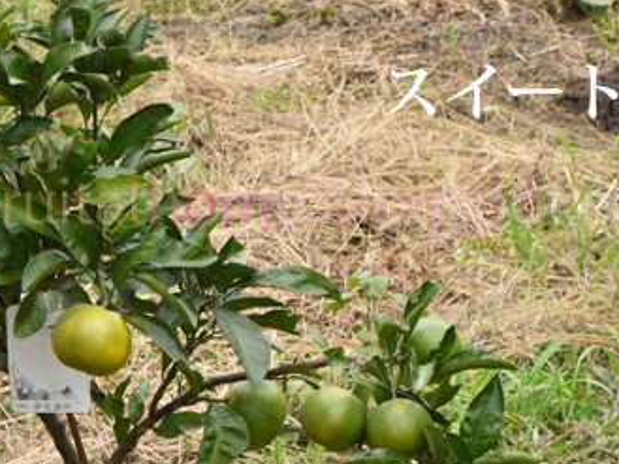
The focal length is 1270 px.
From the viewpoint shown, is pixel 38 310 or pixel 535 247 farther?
pixel 535 247

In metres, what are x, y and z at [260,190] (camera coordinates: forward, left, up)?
(3.77, 0.15, 0.12)

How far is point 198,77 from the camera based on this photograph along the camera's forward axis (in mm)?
4226

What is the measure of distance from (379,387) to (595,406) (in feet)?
5.14

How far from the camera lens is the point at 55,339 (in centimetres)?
134

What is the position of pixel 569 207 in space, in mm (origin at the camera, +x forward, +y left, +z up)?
(3670, -743, 69)

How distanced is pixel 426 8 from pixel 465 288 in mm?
1774

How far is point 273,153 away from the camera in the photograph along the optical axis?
3951 mm

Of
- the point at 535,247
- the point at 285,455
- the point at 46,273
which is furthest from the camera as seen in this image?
the point at 535,247

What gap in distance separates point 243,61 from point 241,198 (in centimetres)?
95

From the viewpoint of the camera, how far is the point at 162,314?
1.48 m

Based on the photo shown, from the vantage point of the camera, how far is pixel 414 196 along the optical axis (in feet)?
12.3

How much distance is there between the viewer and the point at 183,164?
389cm

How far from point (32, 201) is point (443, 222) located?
229 cm

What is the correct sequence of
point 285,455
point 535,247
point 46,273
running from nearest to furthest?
point 46,273, point 285,455, point 535,247

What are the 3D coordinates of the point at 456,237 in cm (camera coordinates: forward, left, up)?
(358, -41, -2)

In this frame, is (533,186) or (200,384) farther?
(533,186)

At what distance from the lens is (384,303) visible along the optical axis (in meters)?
3.24

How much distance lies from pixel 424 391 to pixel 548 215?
2.23m

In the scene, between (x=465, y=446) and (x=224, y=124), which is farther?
(x=224, y=124)

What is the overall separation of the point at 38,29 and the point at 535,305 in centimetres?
197

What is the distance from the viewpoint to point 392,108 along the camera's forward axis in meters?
4.18

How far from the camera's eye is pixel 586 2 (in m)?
4.69
